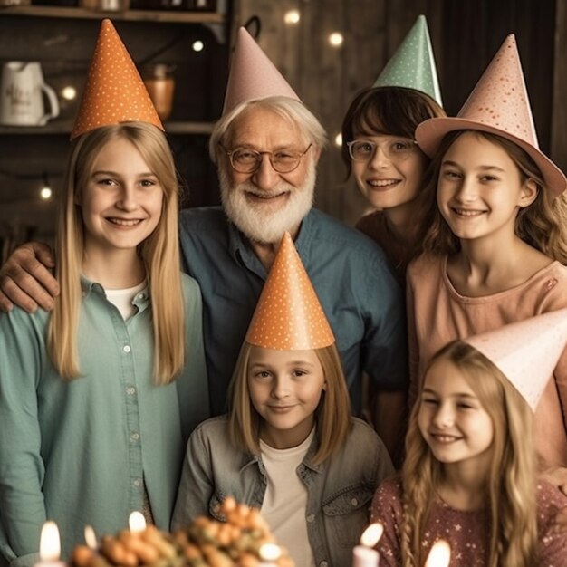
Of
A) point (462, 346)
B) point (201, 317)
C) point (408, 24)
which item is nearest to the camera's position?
point (462, 346)

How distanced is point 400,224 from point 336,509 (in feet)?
2.36

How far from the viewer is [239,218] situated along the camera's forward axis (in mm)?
2328

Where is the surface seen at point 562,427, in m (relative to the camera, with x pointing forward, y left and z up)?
(2.10, -0.53, -0.27)

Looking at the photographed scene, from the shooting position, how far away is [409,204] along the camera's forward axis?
8.10 feet

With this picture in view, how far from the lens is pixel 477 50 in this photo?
3826 millimetres

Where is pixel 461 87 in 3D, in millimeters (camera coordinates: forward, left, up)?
(3898, -624, 688)

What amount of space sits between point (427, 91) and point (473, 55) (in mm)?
1446

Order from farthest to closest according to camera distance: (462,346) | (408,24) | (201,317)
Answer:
(408,24)
(201,317)
(462,346)

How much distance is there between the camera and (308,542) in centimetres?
206

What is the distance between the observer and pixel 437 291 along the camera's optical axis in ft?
7.32

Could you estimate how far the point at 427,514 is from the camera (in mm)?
1917

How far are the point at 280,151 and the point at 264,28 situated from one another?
1514 mm

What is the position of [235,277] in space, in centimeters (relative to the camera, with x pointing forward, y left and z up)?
(236, 10, 1)

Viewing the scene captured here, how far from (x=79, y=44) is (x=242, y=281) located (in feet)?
5.74

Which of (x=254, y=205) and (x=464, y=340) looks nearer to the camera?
(x=464, y=340)

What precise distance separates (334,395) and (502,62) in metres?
0.72

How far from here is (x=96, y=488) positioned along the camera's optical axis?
2.13 meters

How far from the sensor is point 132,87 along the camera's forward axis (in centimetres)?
216

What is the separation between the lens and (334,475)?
6.90 feet

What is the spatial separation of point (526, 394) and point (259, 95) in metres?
0.91

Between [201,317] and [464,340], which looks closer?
[464,340]

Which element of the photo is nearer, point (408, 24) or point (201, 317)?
point (201, 317)
